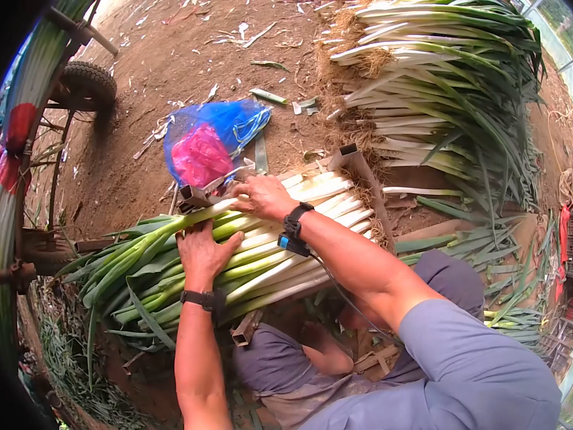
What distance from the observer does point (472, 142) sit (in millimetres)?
522

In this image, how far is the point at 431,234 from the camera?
65.5cm

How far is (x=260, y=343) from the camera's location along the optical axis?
1.183 ft

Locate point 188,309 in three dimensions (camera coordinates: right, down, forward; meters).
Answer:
(-0.179, 0.165, 0.340)

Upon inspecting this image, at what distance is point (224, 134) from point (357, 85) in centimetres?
48.9

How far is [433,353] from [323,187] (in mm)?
422

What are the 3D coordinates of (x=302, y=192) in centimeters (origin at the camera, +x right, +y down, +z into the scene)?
(4.0, -5.5, 54.3)

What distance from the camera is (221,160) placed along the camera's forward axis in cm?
76.3

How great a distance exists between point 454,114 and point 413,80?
7.02 inches

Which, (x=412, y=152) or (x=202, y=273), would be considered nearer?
(x=202, y=273)

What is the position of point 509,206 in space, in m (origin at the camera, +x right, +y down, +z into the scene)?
(0.981, -0.050, 0.594)

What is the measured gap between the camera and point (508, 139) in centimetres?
42.6

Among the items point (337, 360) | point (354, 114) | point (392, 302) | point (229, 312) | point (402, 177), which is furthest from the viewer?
point (402, 177)

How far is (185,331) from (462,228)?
0.930 m

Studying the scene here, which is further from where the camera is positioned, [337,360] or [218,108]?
[218,108]

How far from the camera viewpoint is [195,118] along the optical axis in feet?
2.428

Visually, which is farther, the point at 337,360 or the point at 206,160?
the point at 206,160

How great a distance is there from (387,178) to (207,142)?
660 millimetres

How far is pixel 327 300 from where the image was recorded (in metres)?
0.709

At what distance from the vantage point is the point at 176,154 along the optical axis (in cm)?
74.7

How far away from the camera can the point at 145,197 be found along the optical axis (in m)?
0.805

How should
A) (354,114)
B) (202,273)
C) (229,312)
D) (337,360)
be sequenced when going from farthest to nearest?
(354,114) → (337,360) → (229,312) → (202,273)

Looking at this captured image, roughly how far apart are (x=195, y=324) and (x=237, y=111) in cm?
71.5
